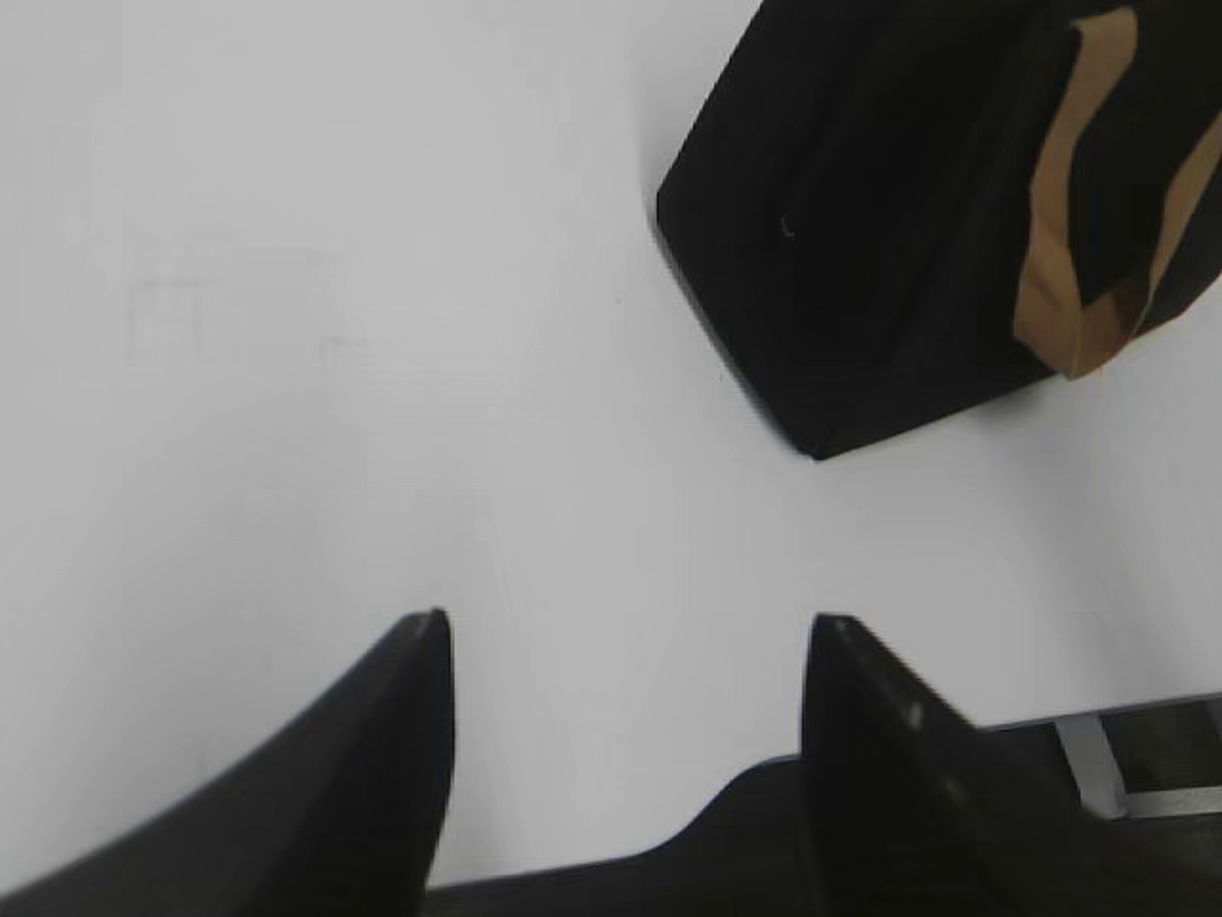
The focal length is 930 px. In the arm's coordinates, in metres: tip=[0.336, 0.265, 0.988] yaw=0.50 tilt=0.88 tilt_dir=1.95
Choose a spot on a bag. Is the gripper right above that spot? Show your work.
Bag: pixel (858, 232)
Spot straight below the gripper: (523, 855)
Offset right in the image ~ 0.102 m
Offset up in the image ~ 0.197 m
Image right, in the arm's axes = (cos(yaw), sin(yaw)) = (cos(0.50), sin(0.50)) = (0.878, 0.479)
Image up, in the arm's axes = (-sin(yaw), cos(yaw)) = (-0.479, 0.878)
Move = offset right * image right + offset up * image up = 0.102 * (0.878, 0.479) + 0.197 * (-0.479, 0.878) = (-0.005, 0.222) m
New position = tip + move = (0.336, 0.265) + (-0.005, 0.222) = (0.331, 0.487) m
Length of the move = sqrt((-0.005)**2 + 0.222**2) = 0.222 m
Lined up (within 0.02 m)? 0.222 >= 0.02, so no
